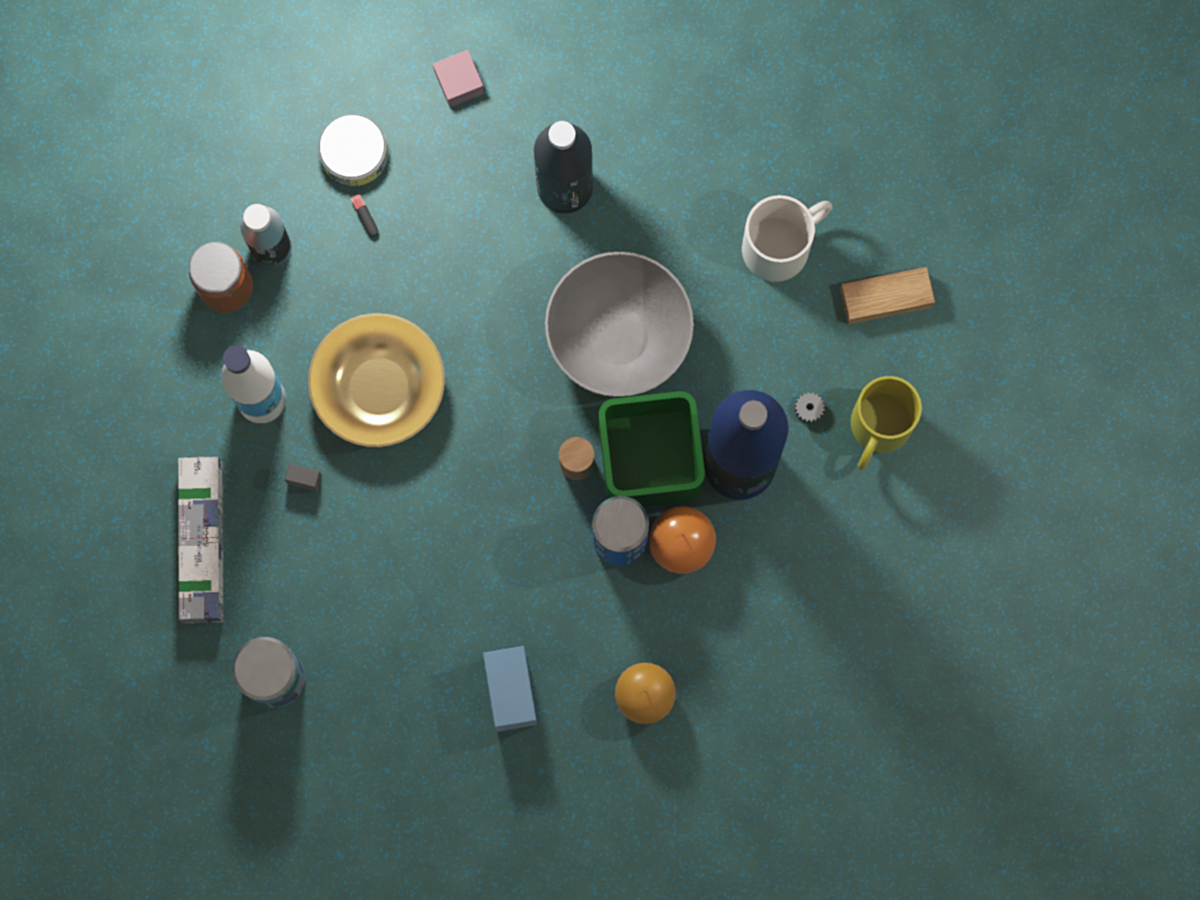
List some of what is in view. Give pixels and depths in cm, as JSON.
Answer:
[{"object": "gear", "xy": [807, 413], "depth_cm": 328.3}, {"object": "cylinder", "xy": [576, 458], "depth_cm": 322.9}]

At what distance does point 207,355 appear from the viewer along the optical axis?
130.48 inches

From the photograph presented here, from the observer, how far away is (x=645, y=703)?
316.9cm

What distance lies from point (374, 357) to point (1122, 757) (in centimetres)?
102.7

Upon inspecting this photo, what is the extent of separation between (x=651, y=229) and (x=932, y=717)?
0.692m

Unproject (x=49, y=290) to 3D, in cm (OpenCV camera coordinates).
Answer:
(-68.1, -19.7, 333.0)

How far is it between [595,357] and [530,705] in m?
0.443

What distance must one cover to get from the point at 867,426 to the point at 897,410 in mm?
108

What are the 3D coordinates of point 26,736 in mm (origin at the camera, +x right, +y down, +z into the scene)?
(-688, 344, 3228)

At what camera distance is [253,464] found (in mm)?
3289

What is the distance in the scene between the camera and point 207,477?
10.654ft

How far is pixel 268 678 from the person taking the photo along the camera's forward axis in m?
3.130

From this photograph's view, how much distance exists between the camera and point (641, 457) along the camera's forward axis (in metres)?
3.286

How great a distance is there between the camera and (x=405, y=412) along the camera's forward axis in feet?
10.808

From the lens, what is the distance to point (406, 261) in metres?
3.336
